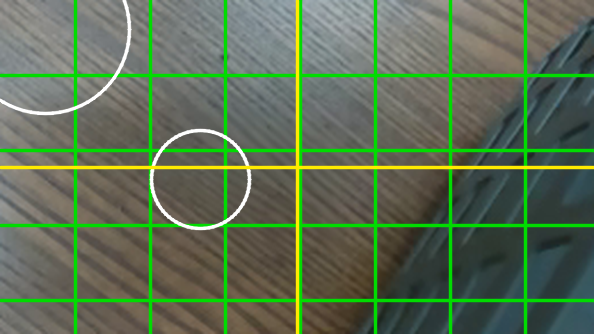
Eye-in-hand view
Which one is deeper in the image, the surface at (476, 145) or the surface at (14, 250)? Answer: the surface at (476, 145)
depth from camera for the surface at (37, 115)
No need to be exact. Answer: 0.26 meters
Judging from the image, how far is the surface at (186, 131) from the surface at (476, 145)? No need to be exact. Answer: 0.12 meters
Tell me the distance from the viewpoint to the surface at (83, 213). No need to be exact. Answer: 0.26 meters
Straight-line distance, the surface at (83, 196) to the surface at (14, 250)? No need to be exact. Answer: 0.03 meters
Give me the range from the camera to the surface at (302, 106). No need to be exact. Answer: 0.29 meters
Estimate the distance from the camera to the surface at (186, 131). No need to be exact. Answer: 0.27 meters
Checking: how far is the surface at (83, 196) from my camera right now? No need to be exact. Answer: 0.26 meters
